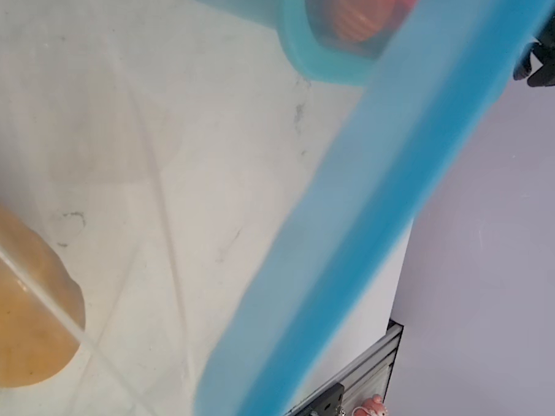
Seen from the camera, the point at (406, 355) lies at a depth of 0.790 metres.
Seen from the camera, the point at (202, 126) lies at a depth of 0.273 metres.
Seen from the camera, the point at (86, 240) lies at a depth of 0.223 metres.
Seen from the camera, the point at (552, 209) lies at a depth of 0.636 metres.
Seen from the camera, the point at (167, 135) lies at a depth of 0.251 metres.
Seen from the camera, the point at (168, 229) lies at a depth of 0.272 metres.
